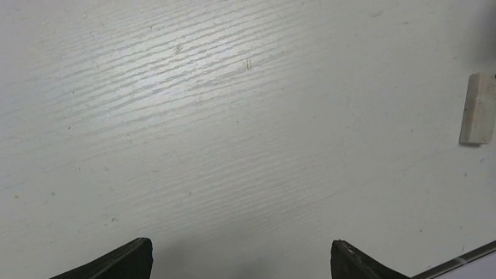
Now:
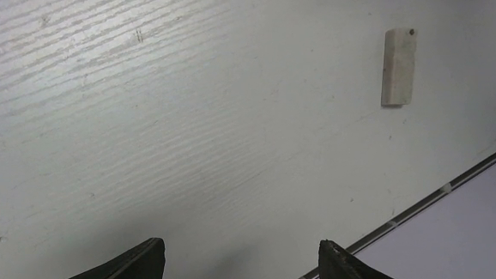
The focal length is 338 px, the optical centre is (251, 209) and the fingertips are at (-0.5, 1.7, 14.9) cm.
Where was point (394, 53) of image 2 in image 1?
[477, 94]
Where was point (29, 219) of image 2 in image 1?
[137, 206]
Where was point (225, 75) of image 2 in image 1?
[315, 103]
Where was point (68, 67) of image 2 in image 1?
[189, 86]
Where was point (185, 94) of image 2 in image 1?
[279, 116]
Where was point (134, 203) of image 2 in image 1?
[222, 206]
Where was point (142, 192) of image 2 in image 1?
[231, 197]
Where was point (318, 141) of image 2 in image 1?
[394, 170]
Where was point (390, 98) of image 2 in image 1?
[470, 136]
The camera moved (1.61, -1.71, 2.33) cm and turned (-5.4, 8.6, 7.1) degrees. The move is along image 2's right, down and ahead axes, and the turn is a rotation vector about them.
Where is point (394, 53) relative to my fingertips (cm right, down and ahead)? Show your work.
Same point in image 1: (477, 94)
Lens distortion: small
With the camera's turn undone = (477, 94) rotated by (5.4, -8.6, -7.1) degrees = (400, 45)
Parallax in y = 45 - 53 = -8 px, too small to triangulate
Depth by eye ~ 25.1 cm
Right of the camera = (x - centre x) * depth / focal length = (394 - 251) * 25.1 / 338 = 10.6 cm
Down from the camera = (y - centre y) * depth / focal length = (53 - 209) * 25.1 / 338 = -11.6 cm
Offset = (right, down, depth) - fingertips = (10.6, -11.6, 25.1) - (-0.5, 1.7, 14.9) = (11.1, -13.3, 10.2) cm
Between the fingers? no
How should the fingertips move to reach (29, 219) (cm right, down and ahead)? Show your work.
Same point in image 1: (137, 206)
Lens distortion: small
With the camera's turn undone = (137, 206) rotated by (5.4, -8.6, -7.1) degrees = (75, 191)
Parallax in x = 75 - 29 = 46 px
Pixels from centre = 75 - 251 = -176 px
Depth = (focal length * move right - pixels from centre * move ahead) / parallax = (338 * 1.61 - (-176) * 2.33) / 46 = (544.18 - (-410.08)) / 46 = 954.26 / 46 = 20.7 cm
Right of the camera ~ -13.8 cm
Down from the camera ~ 0.6 cm
Offset = (right, down, depth) - fingertips = (-13.8, 0.6, 20.7) - (-0.5, 1.7, 14.9) = (-13.3, -1.1, 5.8) cm
Between the fingers? no
